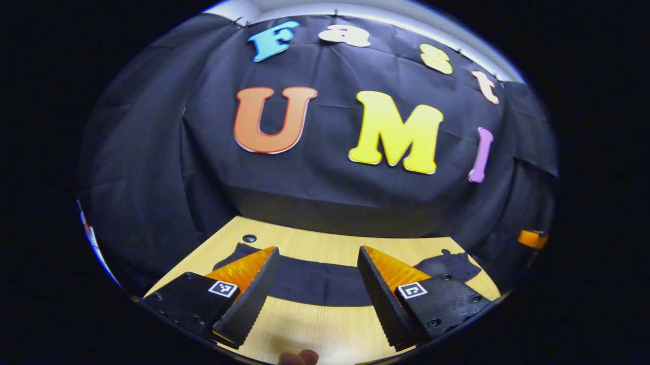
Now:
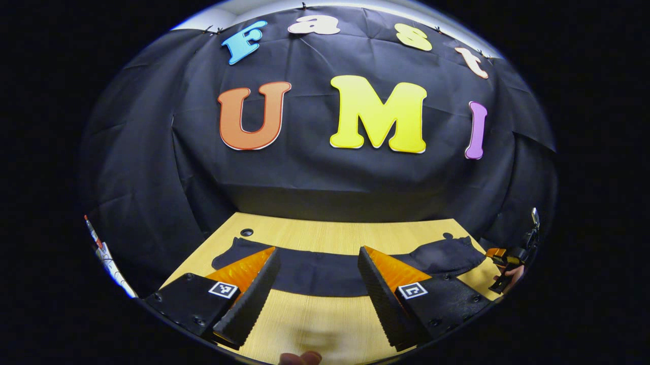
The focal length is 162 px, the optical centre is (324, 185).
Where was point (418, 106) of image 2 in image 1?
[434, 129]
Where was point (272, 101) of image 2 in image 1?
[295, 106]
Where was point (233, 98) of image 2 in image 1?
[254, 97]
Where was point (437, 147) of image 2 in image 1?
[445, 169]
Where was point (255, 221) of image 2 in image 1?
[258, 227]
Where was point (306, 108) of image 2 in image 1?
[329, 118]
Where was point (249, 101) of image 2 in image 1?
[270, 102]
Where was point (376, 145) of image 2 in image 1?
[391, 163]
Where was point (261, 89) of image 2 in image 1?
[285, 92]
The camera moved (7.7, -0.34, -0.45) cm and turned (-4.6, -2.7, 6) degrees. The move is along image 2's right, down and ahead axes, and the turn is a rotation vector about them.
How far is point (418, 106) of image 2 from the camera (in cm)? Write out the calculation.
In image 1: (434, 129)
Lens distortion: too large to triangulate
Depth ~ 45.7 cm
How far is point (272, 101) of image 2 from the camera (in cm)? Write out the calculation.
In image 1: (295, 106)
Lens distortion: too large to triangulate
Depth ~ 51.3 cm
